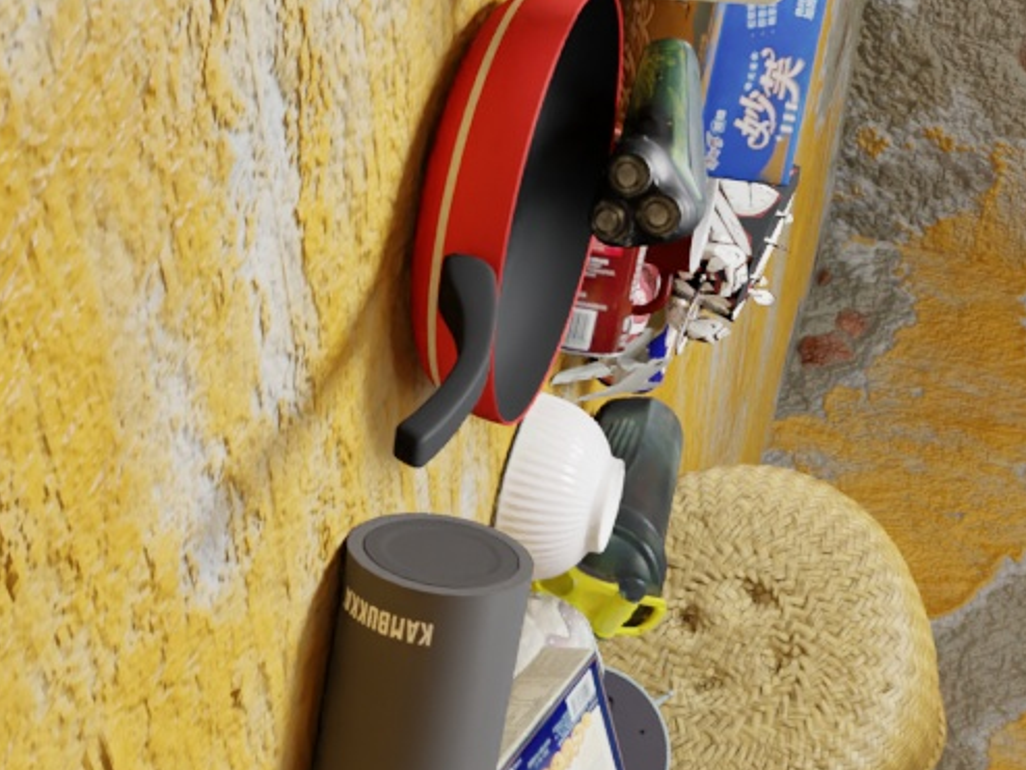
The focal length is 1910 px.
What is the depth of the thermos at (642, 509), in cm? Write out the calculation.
Edges: (670, 409), (594, 630)
Actual size parallel to the image plane: about 16.3 cm
Size in the image = sqrt((670 - 594)^2 + (630 - 409)^2) = 234 px
Distance = focal length * actual size / size in the image = 1910 * 16.3 / 234 = 133.0 cm
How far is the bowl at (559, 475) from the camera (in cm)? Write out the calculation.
Edges: (582, 409), (534, 581)
Actual size parallel to the image plane: about 11.1 cm
Size in the image = sqrt((582 - 534)^2 + (581 - 409)^2) = 179 px
Distance = focal length * actual size / size in the image = 1910 * 11.1 / 179 = 118.4 cm
